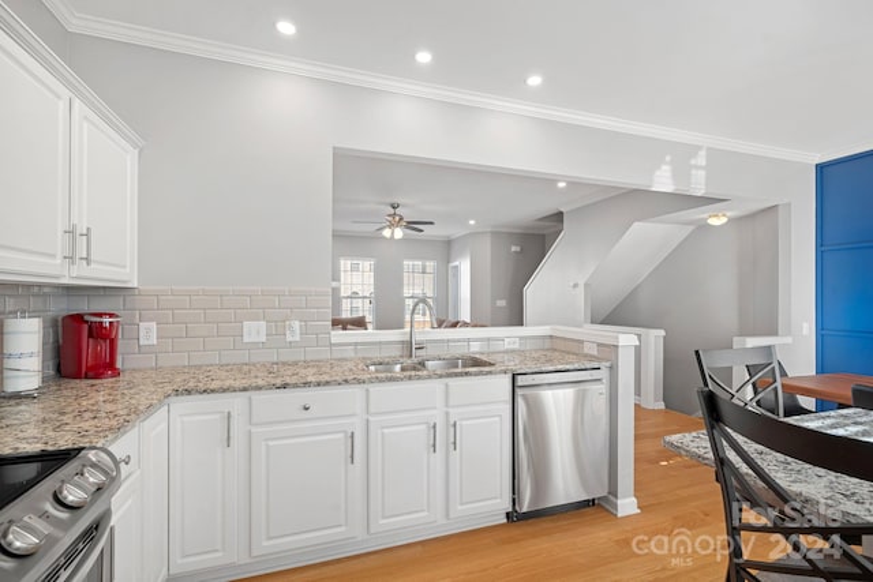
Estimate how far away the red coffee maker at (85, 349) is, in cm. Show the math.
Edges: (89, 312), (89, 379)
Real size ~ 31.2 cm
Apparent size = 379 - 312 = 67 px
Focal length ~ 430 px
Distance from the camera = focal length * real size / apparent size = 430 * 31.2 / 67 = 200.2 cm
